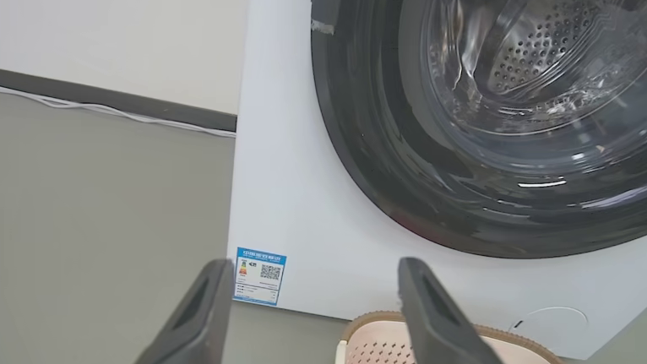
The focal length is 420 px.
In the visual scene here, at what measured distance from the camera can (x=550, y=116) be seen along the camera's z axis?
454mm

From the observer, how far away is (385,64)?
0.389 meters

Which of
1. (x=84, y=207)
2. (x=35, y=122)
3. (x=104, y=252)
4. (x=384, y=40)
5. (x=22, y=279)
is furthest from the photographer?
(x=35, y=122)

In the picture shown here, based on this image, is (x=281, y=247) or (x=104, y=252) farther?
(x=104, y=252)

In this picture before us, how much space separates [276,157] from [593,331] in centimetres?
55.1

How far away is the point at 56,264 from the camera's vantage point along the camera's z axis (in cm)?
64.5

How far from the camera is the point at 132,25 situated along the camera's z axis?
0.994 metres

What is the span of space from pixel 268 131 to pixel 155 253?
38.3 cm

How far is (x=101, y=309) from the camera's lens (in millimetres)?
594

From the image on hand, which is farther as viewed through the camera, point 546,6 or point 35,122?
point 35,122

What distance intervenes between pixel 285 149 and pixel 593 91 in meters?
0.337

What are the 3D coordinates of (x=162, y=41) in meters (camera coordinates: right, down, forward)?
(-0.388, -0.340, 1.011)

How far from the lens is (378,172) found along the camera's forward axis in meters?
0.440

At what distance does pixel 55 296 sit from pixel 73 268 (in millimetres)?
59

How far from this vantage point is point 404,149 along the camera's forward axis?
1.422 ft

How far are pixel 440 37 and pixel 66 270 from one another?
637 millimetres

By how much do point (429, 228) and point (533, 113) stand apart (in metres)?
0.169

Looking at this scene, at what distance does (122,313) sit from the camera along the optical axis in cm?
59.5

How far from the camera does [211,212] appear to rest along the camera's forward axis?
81.0cm

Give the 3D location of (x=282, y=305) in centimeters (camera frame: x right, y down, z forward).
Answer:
(-6.1, 18.8, 61.4)

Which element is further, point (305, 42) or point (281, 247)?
point (281, 247)

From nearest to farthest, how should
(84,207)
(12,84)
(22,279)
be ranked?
(22,279) < (84,207) < (12,84)

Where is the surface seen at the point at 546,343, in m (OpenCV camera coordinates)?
(0.355, 0.256, 0.629)
